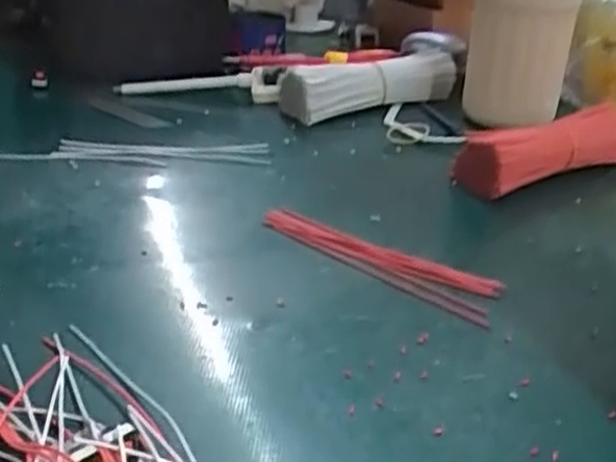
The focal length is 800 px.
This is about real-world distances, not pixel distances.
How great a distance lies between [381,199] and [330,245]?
14.4 centimetres

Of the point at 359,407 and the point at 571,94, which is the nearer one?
the point at 359,407

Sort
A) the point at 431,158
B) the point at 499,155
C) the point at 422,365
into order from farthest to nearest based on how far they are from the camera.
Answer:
the point at 431,158 > the point at 499,155 > the point at 422,365

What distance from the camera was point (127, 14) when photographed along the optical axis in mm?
752

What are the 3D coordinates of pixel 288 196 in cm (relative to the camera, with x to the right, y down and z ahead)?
(-1.3, -2.4, 54.9)

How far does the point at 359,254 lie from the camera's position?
422 mm

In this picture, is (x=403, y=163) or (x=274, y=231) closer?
(x=274, y=231)

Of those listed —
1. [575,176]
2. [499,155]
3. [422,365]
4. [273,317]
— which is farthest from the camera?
[575,176]

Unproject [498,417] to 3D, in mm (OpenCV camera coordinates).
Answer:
(72, 71, 299)

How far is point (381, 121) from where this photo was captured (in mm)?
574

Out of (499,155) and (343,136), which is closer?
(499,155)

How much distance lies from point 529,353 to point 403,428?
0.246ft

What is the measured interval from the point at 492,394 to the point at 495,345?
34mm

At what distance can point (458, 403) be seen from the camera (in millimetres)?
307

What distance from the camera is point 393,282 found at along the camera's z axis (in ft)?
1.305

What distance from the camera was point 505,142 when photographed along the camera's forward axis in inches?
17.77

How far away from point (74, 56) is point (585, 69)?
62.2 centimetres

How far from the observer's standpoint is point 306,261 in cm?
42.1

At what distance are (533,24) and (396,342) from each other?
216 mm

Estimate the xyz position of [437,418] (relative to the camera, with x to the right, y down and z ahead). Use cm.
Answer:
(4.9, 7.1, 30.0)

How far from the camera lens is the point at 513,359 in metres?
0.332

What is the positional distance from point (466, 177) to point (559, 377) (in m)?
0.175

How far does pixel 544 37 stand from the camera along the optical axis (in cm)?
45.6
